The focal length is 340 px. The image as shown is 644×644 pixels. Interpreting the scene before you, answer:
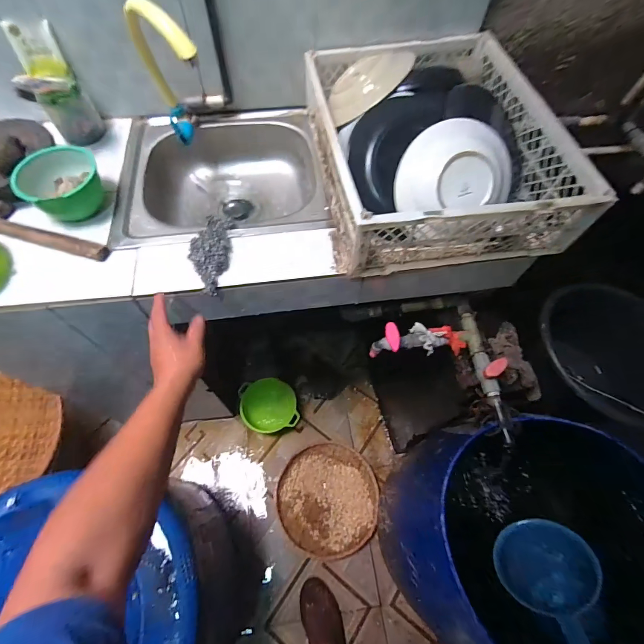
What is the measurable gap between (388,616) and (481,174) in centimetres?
127.6

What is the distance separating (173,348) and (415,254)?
0.424 metres

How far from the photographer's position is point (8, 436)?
1039mm

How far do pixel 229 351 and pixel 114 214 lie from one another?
34.41 inches

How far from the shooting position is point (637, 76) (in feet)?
2.938

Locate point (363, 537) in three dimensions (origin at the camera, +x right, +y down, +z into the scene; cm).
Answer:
(14.1, 73.8, 117.6)

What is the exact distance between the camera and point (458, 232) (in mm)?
548

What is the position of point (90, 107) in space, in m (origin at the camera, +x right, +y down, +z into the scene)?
(-0.501, -0.465, 0.729)

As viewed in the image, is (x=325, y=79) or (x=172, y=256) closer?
(x=172, y=256)

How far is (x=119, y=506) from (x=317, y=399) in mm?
1107

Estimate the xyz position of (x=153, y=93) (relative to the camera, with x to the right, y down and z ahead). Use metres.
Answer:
(-0.382, -0.520, 0.766)

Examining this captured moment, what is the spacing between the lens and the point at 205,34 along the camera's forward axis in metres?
0.663

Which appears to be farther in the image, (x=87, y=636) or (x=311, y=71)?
(x=311, y=71)

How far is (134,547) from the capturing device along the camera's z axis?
1.067 feet

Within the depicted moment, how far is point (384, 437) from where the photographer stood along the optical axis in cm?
134.6

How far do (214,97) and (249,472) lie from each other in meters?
1.210

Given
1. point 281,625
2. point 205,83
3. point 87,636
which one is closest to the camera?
point 87,636

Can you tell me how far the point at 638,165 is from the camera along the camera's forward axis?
97.9 cm

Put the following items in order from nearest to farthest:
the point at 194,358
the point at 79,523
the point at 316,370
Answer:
the point at 79,523
the point at 194,358
the point at 316,370

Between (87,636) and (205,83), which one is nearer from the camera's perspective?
(87,636)

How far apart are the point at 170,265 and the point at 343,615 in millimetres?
1179

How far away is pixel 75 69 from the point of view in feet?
2.265

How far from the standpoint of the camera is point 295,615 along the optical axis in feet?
3.523
